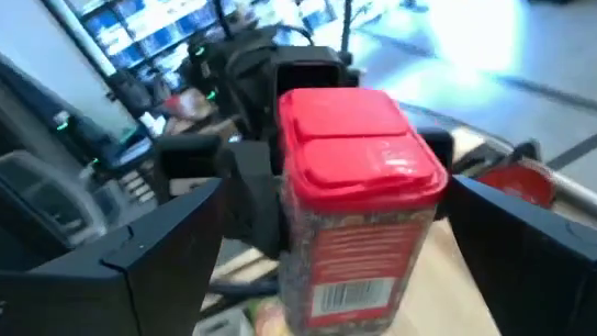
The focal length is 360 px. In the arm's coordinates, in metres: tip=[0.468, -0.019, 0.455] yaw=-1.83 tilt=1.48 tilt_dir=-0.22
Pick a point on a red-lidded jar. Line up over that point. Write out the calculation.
Red-lidded jar: at (367, 176)
Spot straight below the gripper: (344, 197)
Offset right in the image ~ 0.010 m
Offset up in the image ~ -0.003 m
Image right, in the arm's axes = (cos(yaw), sin(yaw)) = (cos(-1.83), sin(-1.83)) = (-0.256, -0.967)
Image up, in the arm's axes = (-sin(yaw), cos(yaw)) = (0.967, -0.256)
Move = offset right * image right + offset up * image up = 0.010 * (-0.256, -0.967) + (-0.003) * (0.967, -0.256) = (-0.005, -0.009) m
New position = tip + move = (0.468, -0.019) + (-0.005, -0.009) = (0.463, -0.028) m
Distance to move = sqrt((-0.005)**2 + (-0.009)**2) = 0.010 m
Lined up already (within 0.02 m)? 0.010 < 0.02, so yes
